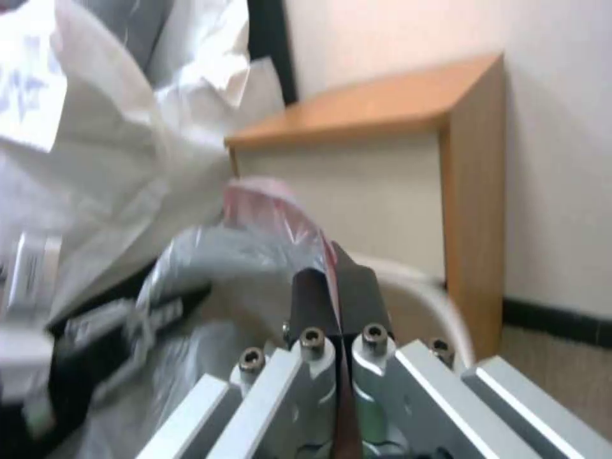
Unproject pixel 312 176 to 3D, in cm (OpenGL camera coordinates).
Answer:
(0.9, 5.9, -46.2)

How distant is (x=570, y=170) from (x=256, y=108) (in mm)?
616

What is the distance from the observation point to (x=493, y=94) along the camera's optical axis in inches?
18.70

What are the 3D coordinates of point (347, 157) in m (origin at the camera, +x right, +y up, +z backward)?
(0.055, 0.072, -0.412)

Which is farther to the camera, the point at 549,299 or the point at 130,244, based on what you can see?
the point at 549,299

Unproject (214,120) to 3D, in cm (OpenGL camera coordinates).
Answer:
(-18.7, 16.4, -62.5)

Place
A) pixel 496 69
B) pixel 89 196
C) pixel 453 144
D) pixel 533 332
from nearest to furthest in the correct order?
pixel 453 144 → pixel 89 196 → pixel 496 69 → pixel 533 332

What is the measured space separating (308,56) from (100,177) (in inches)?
21.20

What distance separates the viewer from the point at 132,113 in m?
0.403

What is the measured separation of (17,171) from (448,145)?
19.94 inches

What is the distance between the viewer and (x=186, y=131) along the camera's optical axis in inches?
22.53

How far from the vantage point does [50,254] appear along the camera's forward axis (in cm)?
21.7

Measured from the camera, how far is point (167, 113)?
1.822 feet

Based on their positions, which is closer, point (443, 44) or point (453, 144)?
point (453, 144)

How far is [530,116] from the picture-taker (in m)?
0.547

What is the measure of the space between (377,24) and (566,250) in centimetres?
50.3

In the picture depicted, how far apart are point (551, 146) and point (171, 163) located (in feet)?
2.118

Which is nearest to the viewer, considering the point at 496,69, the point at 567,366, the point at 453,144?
the point at 453,144

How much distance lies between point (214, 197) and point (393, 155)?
0.377 metres

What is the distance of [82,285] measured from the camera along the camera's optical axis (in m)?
0.416

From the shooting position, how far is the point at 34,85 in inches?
13.26

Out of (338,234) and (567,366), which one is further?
(567,366)

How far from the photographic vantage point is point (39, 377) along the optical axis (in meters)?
0.196
